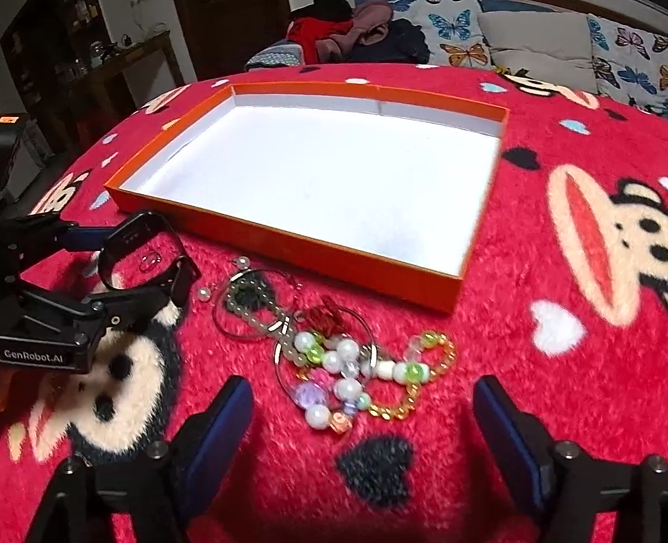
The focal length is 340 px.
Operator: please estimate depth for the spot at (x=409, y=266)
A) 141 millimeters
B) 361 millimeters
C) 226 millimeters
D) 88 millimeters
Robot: A
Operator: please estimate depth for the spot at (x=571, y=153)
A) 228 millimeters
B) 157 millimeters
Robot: A
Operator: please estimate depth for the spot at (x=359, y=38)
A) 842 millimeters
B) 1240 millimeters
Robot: B
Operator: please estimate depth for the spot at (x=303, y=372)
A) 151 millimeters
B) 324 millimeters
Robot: A
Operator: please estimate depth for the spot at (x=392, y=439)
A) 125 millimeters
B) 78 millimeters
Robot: A
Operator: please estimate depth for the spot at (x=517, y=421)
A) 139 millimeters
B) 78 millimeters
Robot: B
